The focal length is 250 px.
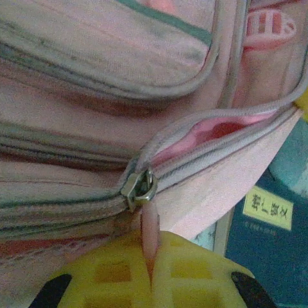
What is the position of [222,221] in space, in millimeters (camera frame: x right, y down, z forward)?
(64, 63, 235)

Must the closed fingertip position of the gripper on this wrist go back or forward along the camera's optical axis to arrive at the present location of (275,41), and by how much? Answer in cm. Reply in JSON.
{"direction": "forward", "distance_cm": 8.4}

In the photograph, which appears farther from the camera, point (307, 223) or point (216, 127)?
point (307, 223)

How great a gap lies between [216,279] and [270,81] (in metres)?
0.15

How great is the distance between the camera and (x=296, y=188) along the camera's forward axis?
0.34 m

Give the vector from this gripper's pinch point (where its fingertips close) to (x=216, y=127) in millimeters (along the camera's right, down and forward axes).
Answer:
(34, -48, 38)

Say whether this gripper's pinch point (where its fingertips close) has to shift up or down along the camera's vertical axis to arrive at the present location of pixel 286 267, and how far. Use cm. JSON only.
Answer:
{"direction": "down", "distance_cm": 8.7}

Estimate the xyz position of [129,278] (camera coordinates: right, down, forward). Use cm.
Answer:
(-0.6, 3.2, 6.4)

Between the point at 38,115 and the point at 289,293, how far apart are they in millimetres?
302

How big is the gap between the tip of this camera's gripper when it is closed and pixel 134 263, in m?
0.03

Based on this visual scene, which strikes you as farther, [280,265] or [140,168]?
[280,265]

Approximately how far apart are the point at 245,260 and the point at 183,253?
19.3cm

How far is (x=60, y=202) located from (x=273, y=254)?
250mm

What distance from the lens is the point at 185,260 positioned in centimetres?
7.2

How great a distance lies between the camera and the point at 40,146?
102mm

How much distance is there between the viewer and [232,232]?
0.23 m

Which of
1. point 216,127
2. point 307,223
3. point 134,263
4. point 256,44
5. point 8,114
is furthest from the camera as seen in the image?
point 307,223

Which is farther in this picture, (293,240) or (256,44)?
(293,240)

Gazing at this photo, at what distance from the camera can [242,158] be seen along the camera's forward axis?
0.441ft

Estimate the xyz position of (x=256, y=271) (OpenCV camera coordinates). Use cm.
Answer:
(9.9, 11.4, 24.3)

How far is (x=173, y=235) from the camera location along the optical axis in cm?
8.7

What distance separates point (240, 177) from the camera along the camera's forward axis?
139mm

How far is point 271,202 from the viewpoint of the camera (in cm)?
26.7

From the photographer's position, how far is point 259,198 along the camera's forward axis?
254 mm

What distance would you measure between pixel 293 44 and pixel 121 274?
18.1 centimetres

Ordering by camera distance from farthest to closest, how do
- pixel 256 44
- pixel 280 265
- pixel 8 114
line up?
1. pixel 280 265
2. pixel 256 44
3. pixel 8 114

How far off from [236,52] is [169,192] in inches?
4.81
